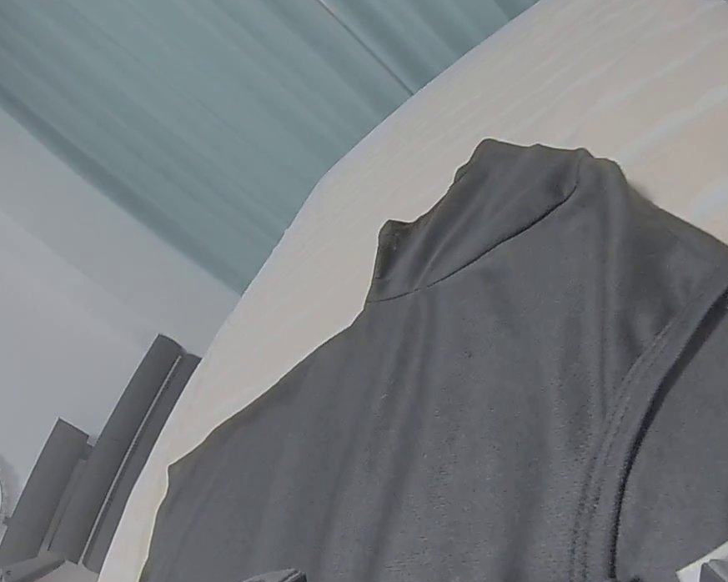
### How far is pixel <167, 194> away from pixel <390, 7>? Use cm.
146

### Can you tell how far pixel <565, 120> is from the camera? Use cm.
29

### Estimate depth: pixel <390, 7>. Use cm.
133

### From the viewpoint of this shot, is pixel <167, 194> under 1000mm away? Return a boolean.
False

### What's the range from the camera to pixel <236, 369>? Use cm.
63

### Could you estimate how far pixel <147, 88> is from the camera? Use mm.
1835

